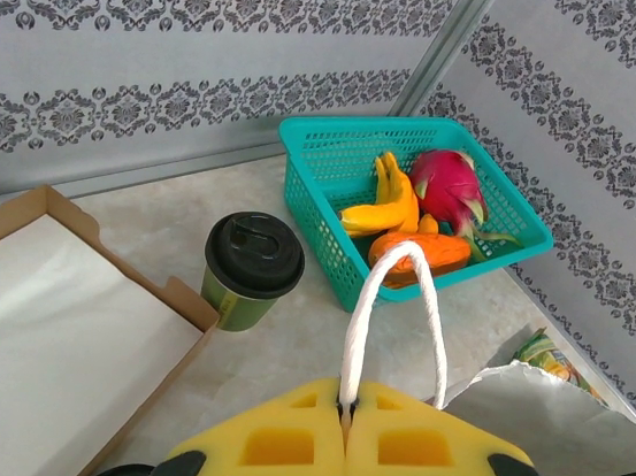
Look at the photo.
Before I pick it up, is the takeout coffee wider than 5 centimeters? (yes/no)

yes

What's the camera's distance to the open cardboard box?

Maybe 43.0 centimeters.

